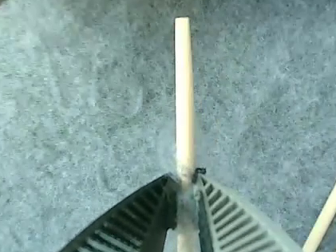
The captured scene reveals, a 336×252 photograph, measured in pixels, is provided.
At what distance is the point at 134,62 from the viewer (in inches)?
6.90

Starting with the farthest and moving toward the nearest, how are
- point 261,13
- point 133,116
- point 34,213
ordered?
point 34,213 → point 133,116 → point 261,13

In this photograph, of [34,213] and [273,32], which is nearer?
[273,32]

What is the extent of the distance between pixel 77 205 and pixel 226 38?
0.115 metres

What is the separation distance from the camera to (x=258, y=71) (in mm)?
163

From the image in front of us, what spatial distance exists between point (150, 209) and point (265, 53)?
0.092 metres

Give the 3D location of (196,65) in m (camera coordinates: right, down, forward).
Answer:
(0.013, -0.028, 0.169)

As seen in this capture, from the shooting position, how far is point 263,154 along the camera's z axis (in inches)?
6.64

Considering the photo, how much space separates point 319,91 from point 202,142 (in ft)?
0.194

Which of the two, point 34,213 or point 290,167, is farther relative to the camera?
point 34,213

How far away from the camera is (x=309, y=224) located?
169 millimetres

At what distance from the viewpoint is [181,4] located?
166 millimetres

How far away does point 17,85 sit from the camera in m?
0.191

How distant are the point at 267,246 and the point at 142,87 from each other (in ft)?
0.347

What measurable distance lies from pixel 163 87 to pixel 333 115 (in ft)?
0.262

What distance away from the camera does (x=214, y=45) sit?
166 mm

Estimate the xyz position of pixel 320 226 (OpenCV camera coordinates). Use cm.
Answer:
(7.2, 4.8, 16.6)

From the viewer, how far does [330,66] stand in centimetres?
15.6

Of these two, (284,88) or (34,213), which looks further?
(34,213)

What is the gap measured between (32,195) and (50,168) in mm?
19

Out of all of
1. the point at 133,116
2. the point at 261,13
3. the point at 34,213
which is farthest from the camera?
the point at 34,213

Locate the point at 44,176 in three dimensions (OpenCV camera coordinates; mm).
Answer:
(-65, 27, 196)

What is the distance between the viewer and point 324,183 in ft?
0.540
